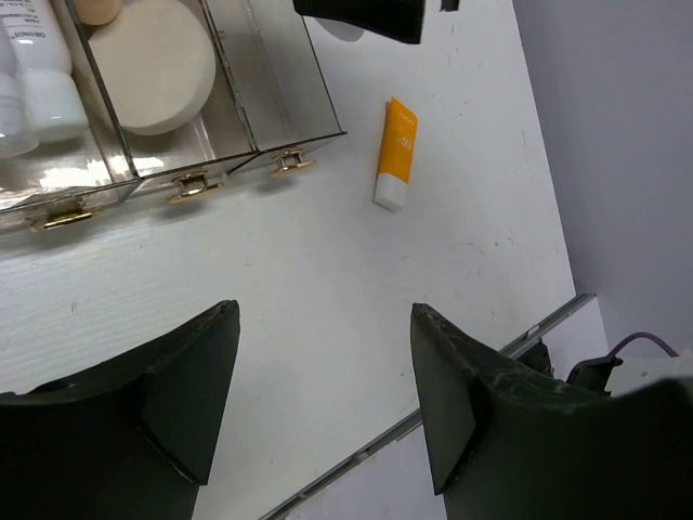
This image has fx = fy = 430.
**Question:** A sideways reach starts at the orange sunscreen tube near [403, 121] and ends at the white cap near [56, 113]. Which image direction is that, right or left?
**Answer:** Left.

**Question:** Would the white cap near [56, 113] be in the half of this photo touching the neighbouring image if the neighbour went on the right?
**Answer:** No.

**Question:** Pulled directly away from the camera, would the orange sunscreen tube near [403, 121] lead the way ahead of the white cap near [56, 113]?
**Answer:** Yes.

